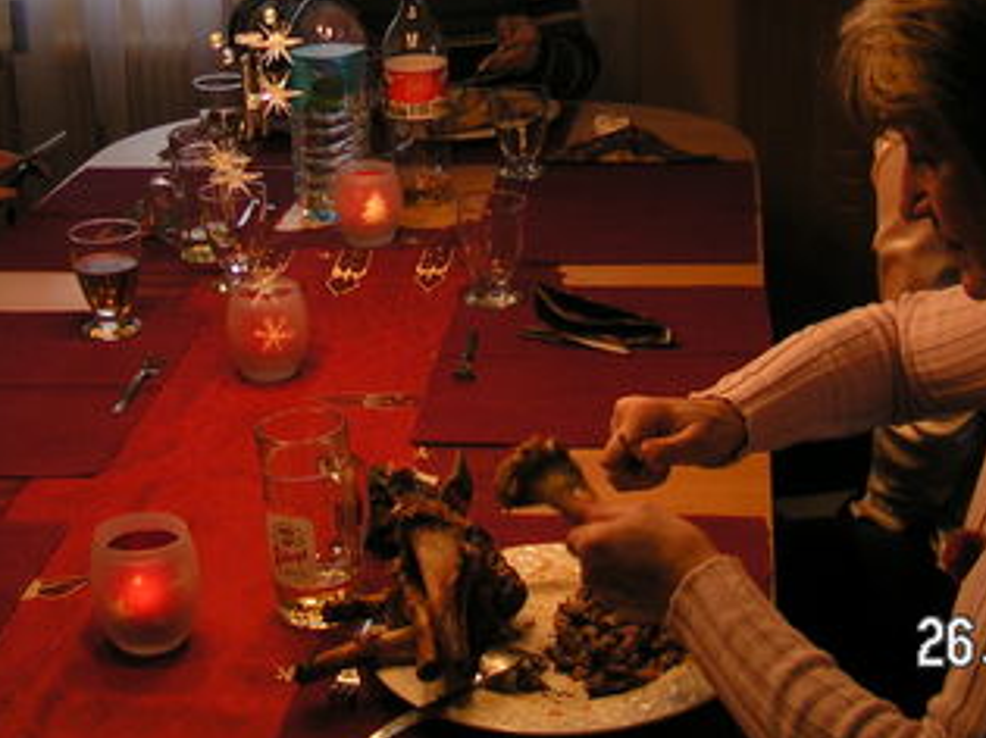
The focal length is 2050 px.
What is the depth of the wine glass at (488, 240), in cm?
242.2
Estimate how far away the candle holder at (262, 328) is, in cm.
208.9
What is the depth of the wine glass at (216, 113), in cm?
287.5
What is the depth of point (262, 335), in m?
2.048
